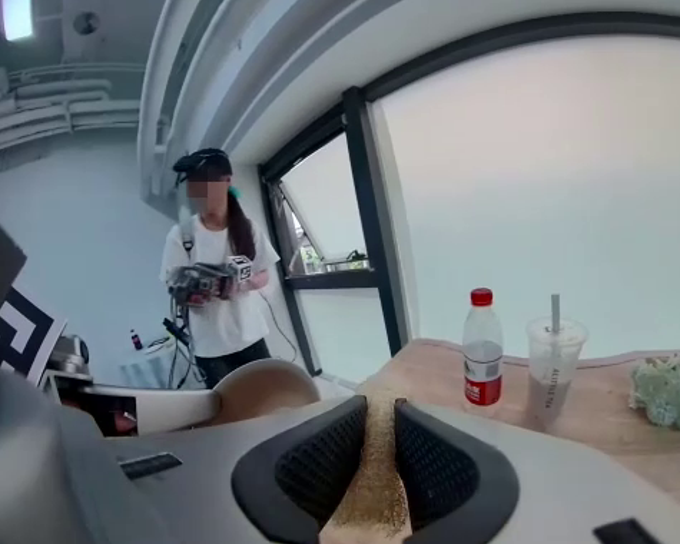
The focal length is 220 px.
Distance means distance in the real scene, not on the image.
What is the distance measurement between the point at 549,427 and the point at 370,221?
0.889 metres

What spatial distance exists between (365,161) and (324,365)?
1.475 m

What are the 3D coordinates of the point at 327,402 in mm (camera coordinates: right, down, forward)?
(-8, 65, 97)

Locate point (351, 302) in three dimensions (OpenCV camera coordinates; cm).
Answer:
(6.3, 17.6, 122.9)

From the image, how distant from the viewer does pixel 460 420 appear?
0.221ft

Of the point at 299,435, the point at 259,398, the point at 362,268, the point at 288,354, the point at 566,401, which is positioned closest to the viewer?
the point at 299,435

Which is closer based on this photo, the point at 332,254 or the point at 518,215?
the point at 518,215

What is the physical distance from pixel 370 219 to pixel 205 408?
2.883 ft

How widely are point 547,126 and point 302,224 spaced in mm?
1528

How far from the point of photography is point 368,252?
96.1cm

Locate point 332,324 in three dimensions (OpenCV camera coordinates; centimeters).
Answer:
(-5.3, 34.5, 141.4)

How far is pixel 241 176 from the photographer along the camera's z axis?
1422 mm

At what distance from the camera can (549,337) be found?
20.0 cm

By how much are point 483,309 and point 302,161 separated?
50.59 inches

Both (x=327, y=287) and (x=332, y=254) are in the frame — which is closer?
(x=327, y=287)

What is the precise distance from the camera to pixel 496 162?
59.0cm

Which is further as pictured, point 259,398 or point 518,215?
point 518,215

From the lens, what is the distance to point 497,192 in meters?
0.611

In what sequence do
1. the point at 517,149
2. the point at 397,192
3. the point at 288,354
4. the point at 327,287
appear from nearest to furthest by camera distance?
the point at 517,149, the point at 397,192, the point at 327,287, the point at 288,354

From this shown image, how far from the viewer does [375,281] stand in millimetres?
967

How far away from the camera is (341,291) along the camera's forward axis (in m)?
1.264

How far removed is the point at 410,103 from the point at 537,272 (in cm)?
85.3

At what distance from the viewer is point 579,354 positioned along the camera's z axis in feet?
0.544
